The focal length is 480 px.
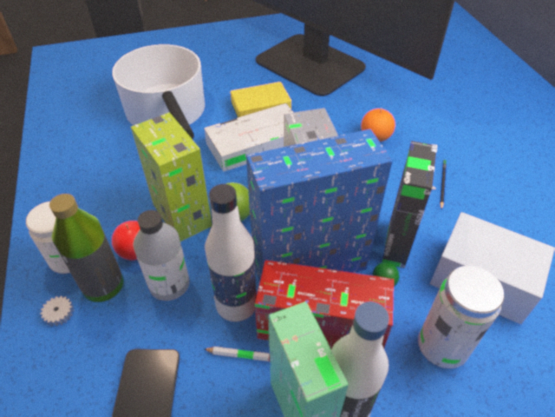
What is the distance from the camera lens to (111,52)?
1.15 metres

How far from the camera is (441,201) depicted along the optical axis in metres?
0.82

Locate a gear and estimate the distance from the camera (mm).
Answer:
[57,311], 673 mm

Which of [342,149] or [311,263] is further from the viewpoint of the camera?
[311,263]

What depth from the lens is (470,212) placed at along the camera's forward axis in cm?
81.2

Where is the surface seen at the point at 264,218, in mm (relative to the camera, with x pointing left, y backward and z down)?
(15, -572, 12)

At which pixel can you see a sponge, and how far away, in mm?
(258, 98), 978 mm

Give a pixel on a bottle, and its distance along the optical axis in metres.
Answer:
(160, 257), 0.623 metres

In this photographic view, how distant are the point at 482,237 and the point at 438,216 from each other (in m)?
0.13

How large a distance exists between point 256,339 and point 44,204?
359mm

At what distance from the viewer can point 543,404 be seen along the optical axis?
59.9 cm

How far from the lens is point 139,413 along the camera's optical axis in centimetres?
58.5

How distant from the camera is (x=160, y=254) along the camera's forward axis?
2.042ft

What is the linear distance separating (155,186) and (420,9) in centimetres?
55.1

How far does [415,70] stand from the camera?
3.011 feet

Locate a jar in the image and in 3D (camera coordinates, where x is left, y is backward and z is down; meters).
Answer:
[460,316], at (-0.206, -0.538, 0.122)

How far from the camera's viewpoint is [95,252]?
62.6cm

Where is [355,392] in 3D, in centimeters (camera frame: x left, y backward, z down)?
(-7.8, -47.9, 18.4)

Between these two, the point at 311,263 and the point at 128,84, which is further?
the point at 128,84

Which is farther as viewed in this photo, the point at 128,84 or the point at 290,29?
the point at 290,29

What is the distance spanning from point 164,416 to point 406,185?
415 mm
